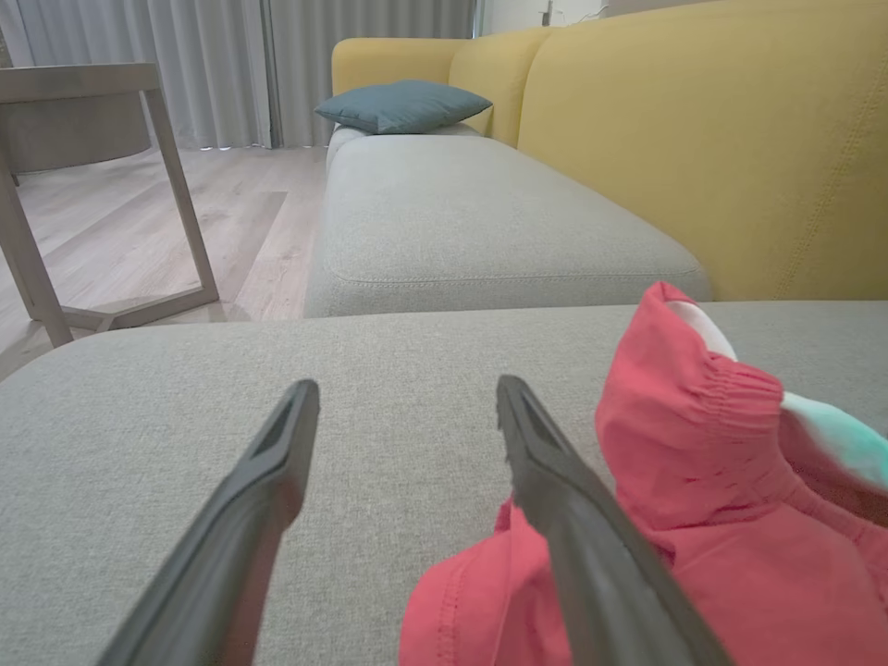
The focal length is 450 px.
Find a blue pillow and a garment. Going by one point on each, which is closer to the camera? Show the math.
Blue pillow: pixel (401, 104), depth: about 152.4 cm
Garment: pixel (683, 462), depth: about 15.2 cm
Comparison: 15.2 < 152.4
Closer: garment
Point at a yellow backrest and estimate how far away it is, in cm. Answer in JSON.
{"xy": [738, 138], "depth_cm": 61.3}
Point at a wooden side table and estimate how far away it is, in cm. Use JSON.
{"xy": [16, 121], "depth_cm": 68.8}
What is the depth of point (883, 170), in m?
0.483
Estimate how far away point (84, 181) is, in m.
2.439
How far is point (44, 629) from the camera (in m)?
0.176
